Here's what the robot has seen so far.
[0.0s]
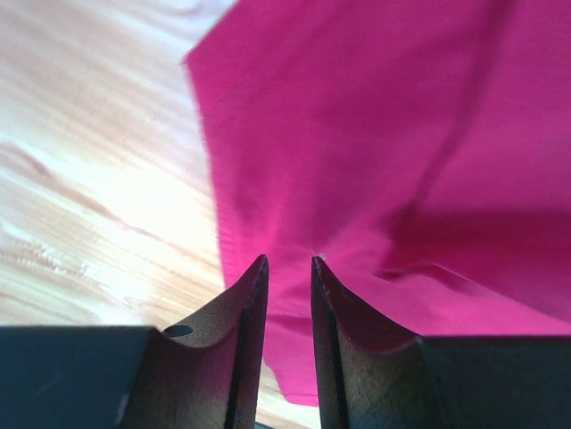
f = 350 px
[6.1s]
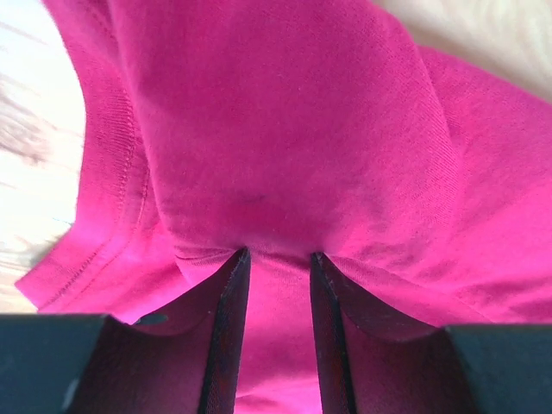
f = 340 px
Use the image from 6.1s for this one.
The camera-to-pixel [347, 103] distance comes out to 10.5 centimetres.
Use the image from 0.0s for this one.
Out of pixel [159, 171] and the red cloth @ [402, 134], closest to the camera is the red cloth @ [402, 134].
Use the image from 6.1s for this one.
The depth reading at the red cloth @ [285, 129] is 11.1 centimetres.
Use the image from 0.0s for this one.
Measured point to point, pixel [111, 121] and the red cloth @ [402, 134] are 11.3 centimetres apart.
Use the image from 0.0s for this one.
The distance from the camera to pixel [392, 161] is 12.8 centimetres.
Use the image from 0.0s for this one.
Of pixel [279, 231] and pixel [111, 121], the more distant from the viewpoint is pixel [279, 231].
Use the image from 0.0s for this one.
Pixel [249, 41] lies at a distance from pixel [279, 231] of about 8.3 centimetres.
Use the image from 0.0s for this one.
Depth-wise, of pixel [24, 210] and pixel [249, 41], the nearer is pixel [249, 41].
